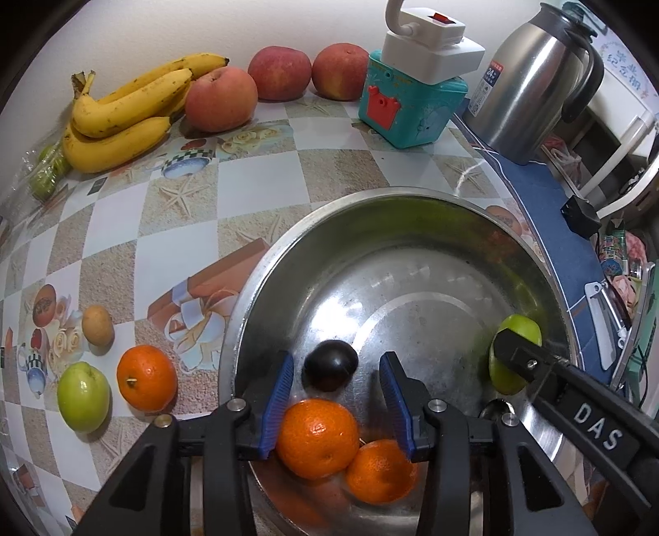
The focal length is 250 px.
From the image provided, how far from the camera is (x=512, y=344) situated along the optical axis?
0.371 feet

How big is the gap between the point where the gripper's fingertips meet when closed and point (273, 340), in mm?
32

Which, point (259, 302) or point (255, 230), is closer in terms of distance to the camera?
point (259, 302)

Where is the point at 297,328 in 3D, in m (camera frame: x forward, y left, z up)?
(0.136, 0.020, -0.021)

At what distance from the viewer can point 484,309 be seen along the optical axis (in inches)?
6.40

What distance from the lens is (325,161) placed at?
0.625 feet

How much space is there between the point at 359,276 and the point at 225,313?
0.084 meters

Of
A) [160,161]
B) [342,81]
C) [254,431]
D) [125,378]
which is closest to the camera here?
[254,431]

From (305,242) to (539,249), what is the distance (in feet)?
0.777

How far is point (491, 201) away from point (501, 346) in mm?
163

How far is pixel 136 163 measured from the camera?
0.171m

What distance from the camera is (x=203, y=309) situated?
137mm

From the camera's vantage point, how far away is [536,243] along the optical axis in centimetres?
19.7

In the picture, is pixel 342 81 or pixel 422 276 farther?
pixel 342 81

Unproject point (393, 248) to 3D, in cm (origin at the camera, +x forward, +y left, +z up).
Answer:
(16.2, -4.0, 2.8)

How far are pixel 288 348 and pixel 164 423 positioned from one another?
0.078m

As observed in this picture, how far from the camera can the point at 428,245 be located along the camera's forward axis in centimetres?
16.6

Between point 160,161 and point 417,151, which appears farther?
point 417,151

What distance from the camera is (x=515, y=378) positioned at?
4.47 inches

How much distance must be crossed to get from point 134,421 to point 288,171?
8.32 inches

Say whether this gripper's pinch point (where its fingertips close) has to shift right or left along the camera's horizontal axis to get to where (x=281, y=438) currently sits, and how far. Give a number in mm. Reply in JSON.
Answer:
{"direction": "left", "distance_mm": 23}

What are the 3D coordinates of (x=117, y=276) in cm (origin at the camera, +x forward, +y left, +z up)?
(13.3, 15.6, 1.0)

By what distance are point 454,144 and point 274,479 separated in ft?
1.125

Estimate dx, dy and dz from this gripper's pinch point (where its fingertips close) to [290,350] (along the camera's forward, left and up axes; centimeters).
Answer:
(0.1, 2.3, 0.2)

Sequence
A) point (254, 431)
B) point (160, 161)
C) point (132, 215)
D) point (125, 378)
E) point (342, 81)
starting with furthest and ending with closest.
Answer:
point (342, 81) → point (160, 161) → point (132, 215) → point (125, 378) → point (254, 431)

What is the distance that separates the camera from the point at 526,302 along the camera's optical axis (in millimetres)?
156

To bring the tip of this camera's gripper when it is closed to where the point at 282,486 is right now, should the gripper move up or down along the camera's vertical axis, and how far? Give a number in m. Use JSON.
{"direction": "down", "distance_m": 0.057}
